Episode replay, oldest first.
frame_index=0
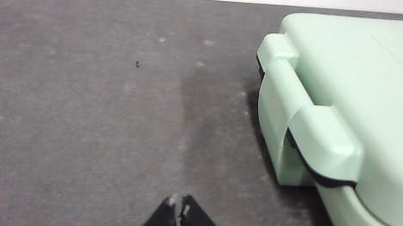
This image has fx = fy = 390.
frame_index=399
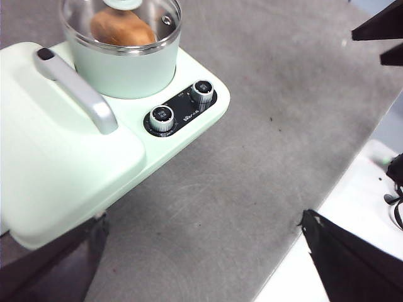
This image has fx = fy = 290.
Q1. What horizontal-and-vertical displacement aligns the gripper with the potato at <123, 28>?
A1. In the wrist camera view, aligning the jaws with the potato at <123, 28> takes a move of 4.3in to the left and 3.5in up.

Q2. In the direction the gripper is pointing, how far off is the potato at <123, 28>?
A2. Along where the gripper points, the separation between its tips and the potato at <123, 28> is 11.9in.

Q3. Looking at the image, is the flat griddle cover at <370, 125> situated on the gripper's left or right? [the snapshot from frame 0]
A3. To bring the tool in line with the flat griddle cover at <370, 125>, nudge it right.

